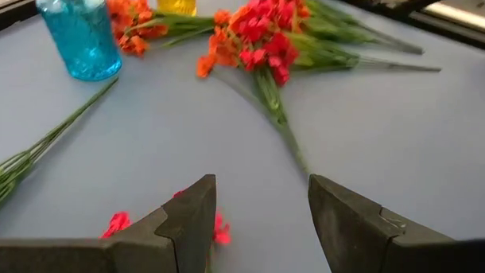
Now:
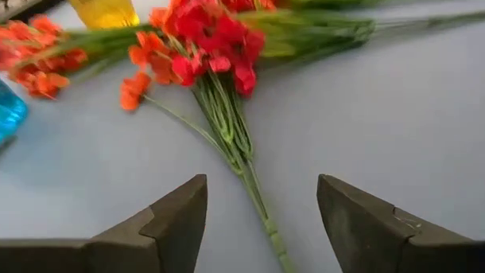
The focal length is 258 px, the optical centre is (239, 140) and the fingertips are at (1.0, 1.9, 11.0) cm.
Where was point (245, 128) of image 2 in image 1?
[283, 104]
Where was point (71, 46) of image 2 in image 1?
[161, 22]
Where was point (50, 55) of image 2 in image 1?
[146, 25]
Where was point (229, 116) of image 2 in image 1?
[276, 94]
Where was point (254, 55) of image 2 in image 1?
[291, 61]
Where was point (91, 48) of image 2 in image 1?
[169, 26]
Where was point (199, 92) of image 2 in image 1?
[256, 76]
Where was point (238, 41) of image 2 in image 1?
[284, 50]
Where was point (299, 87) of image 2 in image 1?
[312, 87]
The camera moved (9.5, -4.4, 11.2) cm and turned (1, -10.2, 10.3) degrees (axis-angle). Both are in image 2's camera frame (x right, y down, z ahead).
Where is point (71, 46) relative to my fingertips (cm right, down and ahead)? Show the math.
In image 1: (161, 22)
Lens distortion: small
Without the rotation = (161, 22) rotated by (-1, 10.2, -10.3) degrees = (191, 43)
Disparity in x = 191 - 71 = 120 px
Pixels from centre = 191 - 239 = -48 px
Depth = (focal length · move right - pixels from centre · move ahead) / disparity = (258 · 9.5 - (-48) · 11.2) / 120 = (2451 - (-537.6)) / 120 = 2988.6 / 120 = 24.9 cm
Right of the camera ≈ -16.4 cm
Down from the camera ≈ -9.1 cm
From the fingertips = (right, down, depth) - fingertips = (-16.4, -9.1, 24.9) - (1.0, 1.9, 11.0) = (-17.4, -11.0, 13.9) cm
Between the fingers? no
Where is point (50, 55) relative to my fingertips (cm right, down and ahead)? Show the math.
In image 1: (146, 25)
Lens distortion: small
Without the rotation = (146, 25) rotated by (-1, 10.2, -10.3) degrees = (178, 49)
Disparity in x = 178 - 50 = 128 px
Pixels from centre = 178 - 239 = -61 px
Depth = (focal length · move right - pixels from centre · move ahead) / disparity = (258 · 9.5 - (-61) · 11.2) / 128 = (2451 - (-683.2)) / 128 = 3134.2 / 128 = 24.5 cm
Right of the camera ≈ -18.2 cm
Down from the camera ≈ -8.1 cm
From the fingertips = (right, down, depth) - fingertips = (-18.2, -8.1, 24.5) - (1.0, 1.9, 11.0) = (-19.2, -10.0, 13.5) cm
Between the fingers? no
